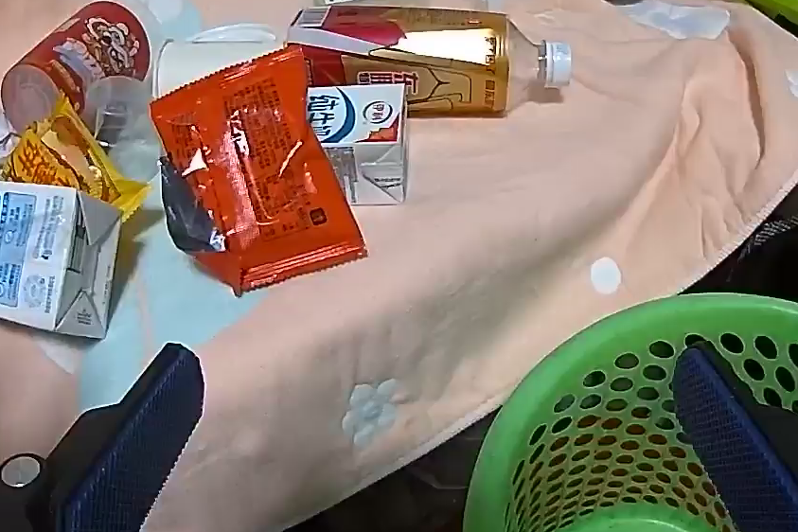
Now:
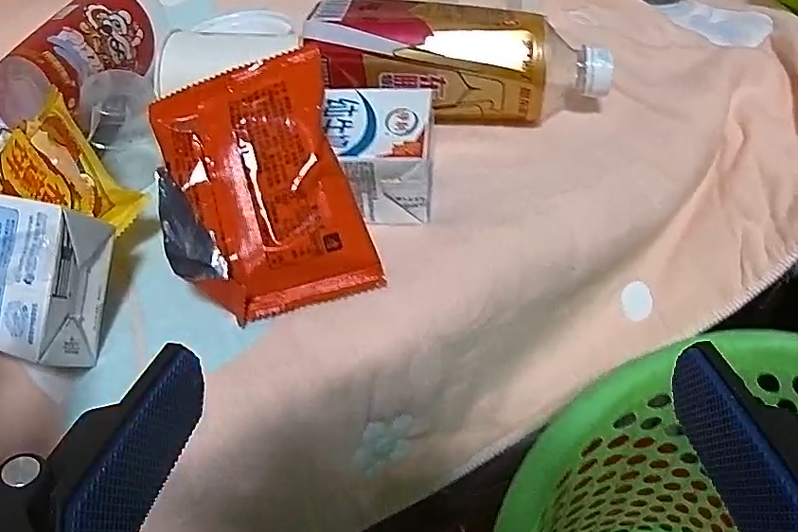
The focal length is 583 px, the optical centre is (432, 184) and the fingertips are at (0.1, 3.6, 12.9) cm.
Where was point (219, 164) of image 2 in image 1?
[215, 151]
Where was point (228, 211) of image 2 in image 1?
[224, 192]
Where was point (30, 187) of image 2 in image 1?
[42, 181]
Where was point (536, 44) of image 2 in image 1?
[499, 41]
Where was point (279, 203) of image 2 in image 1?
[270, 182]
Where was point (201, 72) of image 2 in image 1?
[196, 72]
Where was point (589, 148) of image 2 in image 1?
[552, 134]
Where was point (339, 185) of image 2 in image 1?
[323, 167]
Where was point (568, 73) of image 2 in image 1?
[530, 67]
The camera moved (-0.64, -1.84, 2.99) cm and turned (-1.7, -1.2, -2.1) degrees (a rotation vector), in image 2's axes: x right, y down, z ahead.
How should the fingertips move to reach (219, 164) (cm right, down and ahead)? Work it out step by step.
In image 1: (215, 151)
Lens distortion: small
Corrected for the turn = (215, 151) rotated by (1.7, 1.2, 2.1) degrees = (230, 126)
Parallax in y = 126 - 164 = -38 px
Pixels from centre = 126 - 184 = -58 px
Depth = (focal length × move down - pixels from centre × move ahead) / parallax = (583 × (-1.84) - (-58) × 2.99) / (-38) = (-1072.72 - (-173.42)) / (-38) = -899.3 / (-38) = 23.7 cm
Right of the camera ≈ -9.1 cm
Down from the camera ≈ -0.9 cm
Offset = (right, down, depth) - fingertips = (-9.1, -0.9, 23.7) - (0.1, 3.6, 12.9) = (-9.2, -4.5, 10.8) cm
Would closing now pinch that exact spot? no
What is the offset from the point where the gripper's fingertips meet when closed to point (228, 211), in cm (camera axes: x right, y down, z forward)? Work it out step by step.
In image 1: (224, 192)
Lens distortion: small
Corrected for the turn = (224, 192) rotated by (1.7, 1.2, 2.1) degrees = (238, 167)
Parallax in y = 167 - 211 = -44 px
Pixels from centre = 167 - 184 = -17 px
Depth = (focal length × move down - pixels from centre × move ahead) / parallax = (583 × (-1.84) - (-17) × 2.99) / (-44) = (-1072.72 - (-50.83)) / (-44) = -1021.89 / (-44) = 23.2 cm
Right of the camera ≈ -8.5 cm
Down from the camera ≈ 1.1 cm
Offset = (right, down, depth) - fingertips = (-8.5, 1.1, 23.2) - (0.1, 3.6, 12.9) = (-8.6, -2.5, 10.3) cm
Would closing now pinch that exact spot? no
